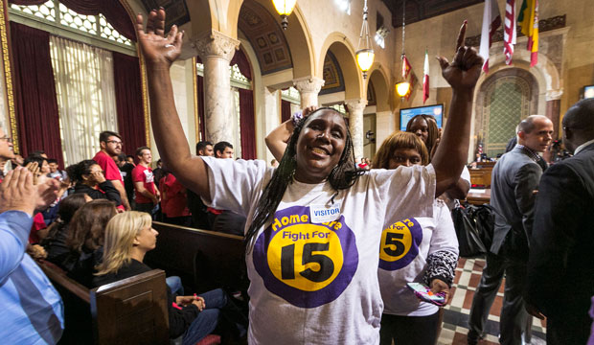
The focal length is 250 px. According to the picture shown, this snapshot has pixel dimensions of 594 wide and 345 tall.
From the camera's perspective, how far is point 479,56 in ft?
2.67

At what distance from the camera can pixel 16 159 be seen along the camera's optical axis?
4.23m

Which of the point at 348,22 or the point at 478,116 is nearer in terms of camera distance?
the point at 348,22

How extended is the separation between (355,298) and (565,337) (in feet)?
3.98

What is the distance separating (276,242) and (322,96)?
11.4 metres

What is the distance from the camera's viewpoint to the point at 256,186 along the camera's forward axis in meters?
0.98

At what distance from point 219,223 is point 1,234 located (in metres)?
1.44

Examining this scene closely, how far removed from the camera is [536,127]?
2012mm

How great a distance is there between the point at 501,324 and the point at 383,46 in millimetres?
12337

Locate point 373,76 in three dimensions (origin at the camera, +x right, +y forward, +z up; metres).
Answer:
(3.69, 12.28, 4.67)

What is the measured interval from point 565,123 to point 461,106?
4.10ft

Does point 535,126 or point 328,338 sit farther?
point 535,126

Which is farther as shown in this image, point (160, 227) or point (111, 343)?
point (160, 227)

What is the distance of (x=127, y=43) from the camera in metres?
6.64

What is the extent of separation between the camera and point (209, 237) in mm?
2109

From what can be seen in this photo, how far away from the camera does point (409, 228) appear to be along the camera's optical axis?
4.20 feet

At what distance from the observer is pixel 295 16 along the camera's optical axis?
6.94 metres

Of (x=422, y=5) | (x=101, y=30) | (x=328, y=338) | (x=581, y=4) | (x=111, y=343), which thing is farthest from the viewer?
(x=422, y=5)

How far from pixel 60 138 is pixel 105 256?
5.89 metres

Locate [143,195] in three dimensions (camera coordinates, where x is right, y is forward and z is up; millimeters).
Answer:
(-2358, 3887, -345)

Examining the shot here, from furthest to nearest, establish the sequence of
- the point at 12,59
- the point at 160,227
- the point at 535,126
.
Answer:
the point at 12,59, the point at 160,227, the point at 535,126

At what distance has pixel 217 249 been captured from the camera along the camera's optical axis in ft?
6.83

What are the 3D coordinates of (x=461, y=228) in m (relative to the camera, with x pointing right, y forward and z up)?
(1.25, 1.93, -0.43)
